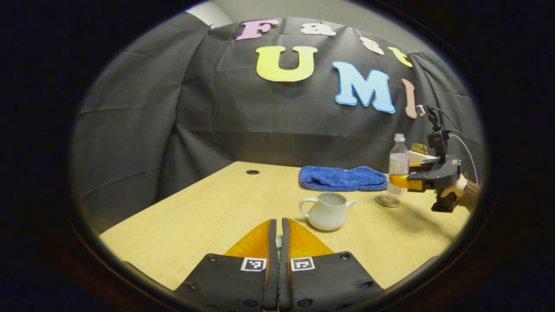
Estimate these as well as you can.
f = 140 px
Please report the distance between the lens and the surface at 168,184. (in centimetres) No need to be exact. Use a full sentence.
Seen from the camera, the surface at 168,184 lies at a depth of 69 cm.
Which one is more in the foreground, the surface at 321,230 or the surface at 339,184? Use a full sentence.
Comparing the surface at 321,230 with the surface at 339,184, the nearer to the camera is the surface at 321,230.
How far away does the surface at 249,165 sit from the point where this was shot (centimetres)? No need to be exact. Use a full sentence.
The surface at 249,165 lies at roughly 70 cm from the camera.
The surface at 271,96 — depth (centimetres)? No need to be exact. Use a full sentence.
The estimated depth of the surface at 271,96 from the camera is 62 cm.
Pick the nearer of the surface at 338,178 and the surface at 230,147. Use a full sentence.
Of the two, the surface at 338,178 and the surface at 230,147, the one nearest the camera is the surface at 338,178.
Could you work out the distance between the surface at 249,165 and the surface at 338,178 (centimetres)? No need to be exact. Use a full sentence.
In the real scene, the surface at 249,165 and the surface at 338,178 are separated by 44 cm, point to point.
